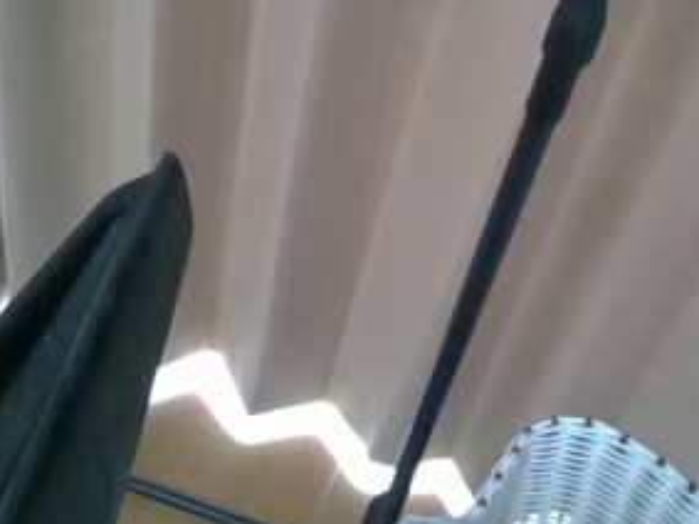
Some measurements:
The surface at (517,396) is further than the surface at (465,132) by how much (m)? Answer: by 0.235 m
Camera-wise, the surface at (334,75) or the surface at (678,522), which is closer? Answer: The surface at (678,522) is closest.
is the camera less than 0.5 m away from the surface at (591,260) Answer: no
From the camera, how far is the surface at (65,119) (m)? Answer: About 0.961 m.
What is the distance between the camera and the surface at (628,275) (m)? Answer: It's roughly 0.919 m from the lens.
Roughly how far is the surface at (65,119) from the surface at (334,75) in the actual scene (m)? Answer: Somewhere around 0.337 m.
